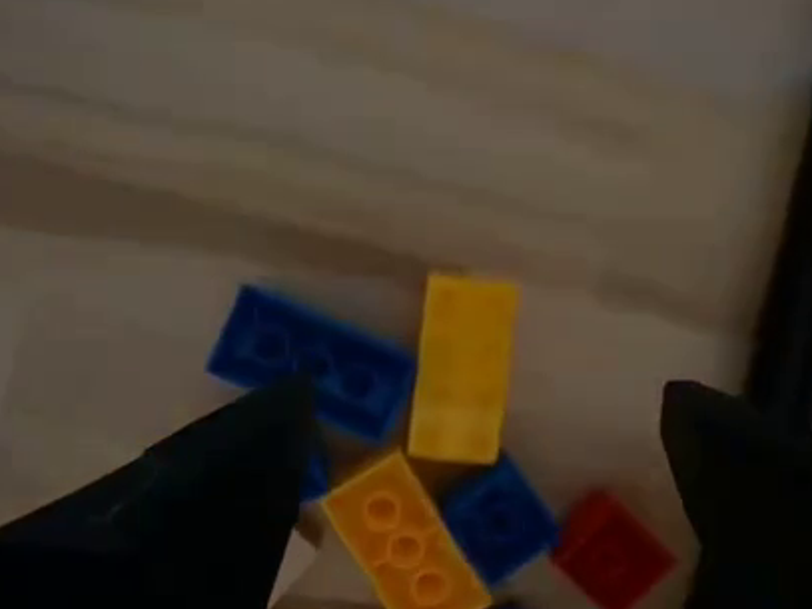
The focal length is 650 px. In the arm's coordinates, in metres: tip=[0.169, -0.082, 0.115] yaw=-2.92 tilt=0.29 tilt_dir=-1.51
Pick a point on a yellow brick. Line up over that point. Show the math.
Yellow brick: at (380, 510)
Going straight down, the gripper lands at: (449, 317)
Error right in the picture ≈ -0.023 m
Error up in the picture ≈ -0.068 m
Picture right, in the arm's axes = (cos(yaw), sin(yaw)) = (cos(-2.92), sin(-2.92)) = (-0.976, -0.220)
Picture up, in the arm's axes = (-sin(yaw), cos(yaw)) = (0.220, -0.976)
Move = error right × picture right + error up × picture up = -0.023 × (-0.976, -0.220) + (-0.068) × (0.220, -0.976) = (0.007, 0.071) m
Goal = tip + move = (0.169, -0.082) + (0.007, 0.071) = (0.176, -0.011) m
Length of the move = √(0.007² + 0.071²) = 0.071 m
Lined up before moving (within 0.02 m)? 0.071 ≥ 0.02, so no
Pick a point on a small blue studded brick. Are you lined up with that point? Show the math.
Small blue studded brick: at (278, 340)
Going straight down, the gripper lands at: (449, 317)
Error right in the picture ≈ -0.058 m
Error up in the picture ≈ -0.007 m
Picture right, in the arm's axes = (cos(yaw), sin(yaw)) = (cos(-2.92), sin(-2.92)) = (-0.976, -0.220)
Picture up, in the arm's axes = (-sin(yaw), cos(yaw)) = (0.220, -0.976)
Move = error right × picture right + error up × picture up = -0.058 × (-0.976, -0.220) + (-0.007) × (0.220, -0.976) = (0.055, 0.020) m
Goal = tip + move = (0.169, -0.082) + (0.055, 0.020) = (0.224, -0.062) m
Length of the move = √(0.055² + 0.020²) = 0.059 m
Lined up (within 0.02 m)? 0.059 ≥ 0.02, so no
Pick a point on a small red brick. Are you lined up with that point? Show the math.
Small red brick: at (611, 554)
Going straight down, the gripper lands at: (449, 317)
Error right in the picture ≈ 0.060 m
Error up in the picture ≈ -0.086 m
Picture right, in the arm's axes = (cos(yaw), sin(yaw)) = (cos(-2.92), sin(-2.92)) = (-0.976, -0.220)
Picture up, in the arm's axes = (-sin(yaw), cos(yaw)) = (0.220, -0.976)
Move = error right × picture right + error up × picture up = 0.060 × (-0.976, -0.220) + (-0.086) × (0.220, -0.976) = (-0.077, 0.071) m
Goal = tip + move = (0.169, -0.082) + (-0.077, 0.071) = (0.092, -0.011) m
Length of the move = √((-0.077)² + 0.071²) = 0.105 m
Lined up (within 0.02 m)? 0.105 ≥ 0.02, so no
